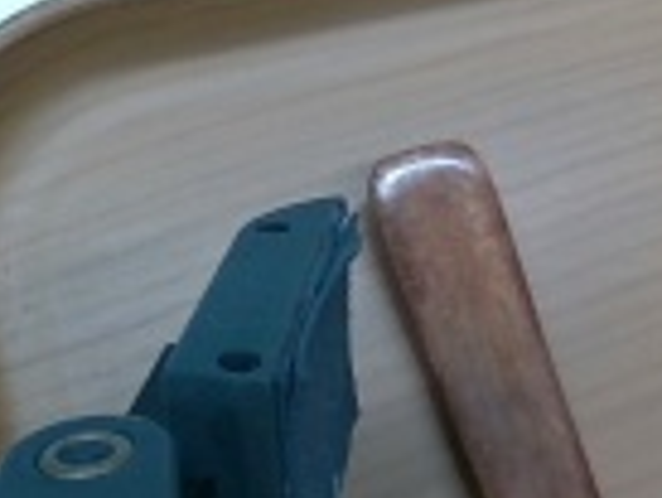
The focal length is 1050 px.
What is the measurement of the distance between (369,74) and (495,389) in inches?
1.89

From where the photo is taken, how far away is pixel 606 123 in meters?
0.149

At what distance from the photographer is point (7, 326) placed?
131 mm

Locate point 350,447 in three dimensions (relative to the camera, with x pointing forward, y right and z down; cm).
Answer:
(12.8, 0.3, 2.4)

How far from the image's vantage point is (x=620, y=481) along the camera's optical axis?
0.431 ft

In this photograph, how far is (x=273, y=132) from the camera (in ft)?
0.470

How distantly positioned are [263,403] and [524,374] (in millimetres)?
60

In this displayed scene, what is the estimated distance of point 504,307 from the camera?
0.134 m

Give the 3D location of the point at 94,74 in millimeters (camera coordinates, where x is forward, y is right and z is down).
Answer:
(141, -30, -22)

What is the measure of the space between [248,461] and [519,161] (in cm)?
7.8

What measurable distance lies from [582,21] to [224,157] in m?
0.057

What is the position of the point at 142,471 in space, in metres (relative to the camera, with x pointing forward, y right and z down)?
(0.074, -0.013, 0.015)

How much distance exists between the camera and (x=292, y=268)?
95 millimetres

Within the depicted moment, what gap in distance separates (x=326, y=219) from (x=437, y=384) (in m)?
0.036

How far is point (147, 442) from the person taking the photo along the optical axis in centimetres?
7.7

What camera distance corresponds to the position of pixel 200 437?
0.080 metres

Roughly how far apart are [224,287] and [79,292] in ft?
0.149

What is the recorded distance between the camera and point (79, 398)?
0.422 feet
